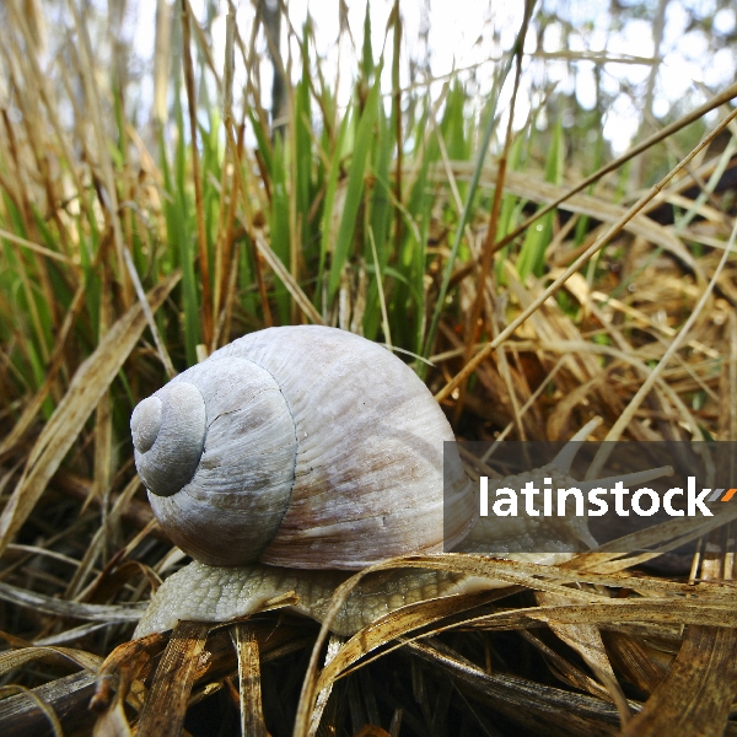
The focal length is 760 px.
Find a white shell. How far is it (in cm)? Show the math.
Location: (299, 453)
Endpoints: (134, 439), (461, 471)
Size in the image = sqrt((461 - 134)**2 + (471 - 439)**2) = 329 px
True size ~ 4.0 cm
Depth = focal length * true size / size in the image = 760 * 4.0 / 329 = 9.2 cm
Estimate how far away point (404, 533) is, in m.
0.091
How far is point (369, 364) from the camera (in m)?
0.094
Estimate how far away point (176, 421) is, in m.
0.092
